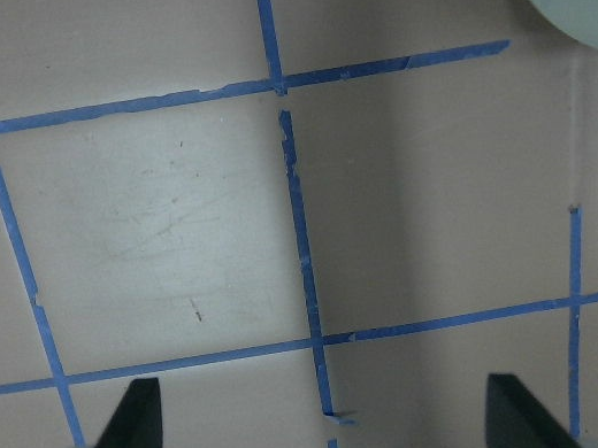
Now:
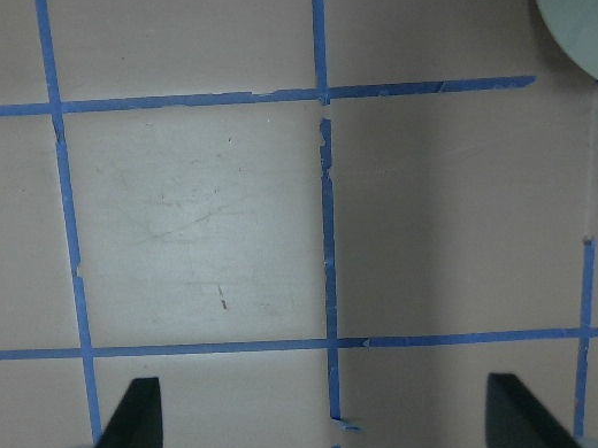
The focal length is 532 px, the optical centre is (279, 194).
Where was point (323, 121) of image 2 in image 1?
[282, 113]
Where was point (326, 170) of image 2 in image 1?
[290, 166]
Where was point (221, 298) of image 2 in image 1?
[195, 310]
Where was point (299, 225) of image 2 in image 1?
[269, 227]
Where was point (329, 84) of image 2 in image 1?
[284, 72]
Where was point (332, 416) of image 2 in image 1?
[325, 412]
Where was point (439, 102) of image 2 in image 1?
[407, 80]
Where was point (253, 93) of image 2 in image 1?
[201, 91]
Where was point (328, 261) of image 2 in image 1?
[303, 260]
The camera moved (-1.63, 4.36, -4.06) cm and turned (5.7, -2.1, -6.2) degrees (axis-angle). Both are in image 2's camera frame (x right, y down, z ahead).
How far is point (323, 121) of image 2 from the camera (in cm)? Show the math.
In image 1: (282, 113)
Lens distortion: small
With the camera's turn undone = (282, 113) rotated by (-5.7, 2.1, 6.2) degrees = (307, 168)
Parallax in y = 168 − 121 = 47 px
Pixels from centre = 168 − 194 = -26 px
Depth = (focal length × move down − pixels from centre × move ahead) ÷ parallax = (532 × 4.36 − (-26) × (-4.06)) ÷ 47 = (2319.52 − 105.56) ÷ 47 = 2213.96 ÷ 47 = 47.1 cm
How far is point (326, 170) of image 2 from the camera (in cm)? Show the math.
In image 1: (290, 166)
Lens distortion: small
With the camera's turn undone = (290, 166) rotated by (-5.7, 2.1, 6.2) degrees = (310, 221)
Parallax in y = 221 − 170 = 51 px
Pixels from centre = 221 − 194 = 27 px
Depth = (focal length × move down − pixels from centre × move ahead) ÷ parallax = (532 × 4.36 − 27 × (-4.06)) ÷ 51 = (2319.52 − (-109.62)) ÷ 51 = 2429.14 ÷ 51 = 47.6 cm
